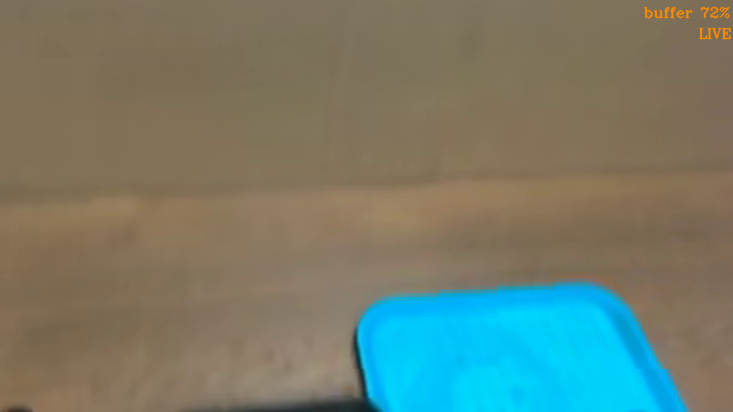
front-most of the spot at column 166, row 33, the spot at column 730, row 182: The spot at column 166, row 33
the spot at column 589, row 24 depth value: 66.2 cm
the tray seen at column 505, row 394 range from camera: 56.9 cm
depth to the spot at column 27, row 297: 56.7 cm
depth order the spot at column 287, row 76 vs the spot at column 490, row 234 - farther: The spot at column 490, row 234
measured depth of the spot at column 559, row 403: 57.2 cm
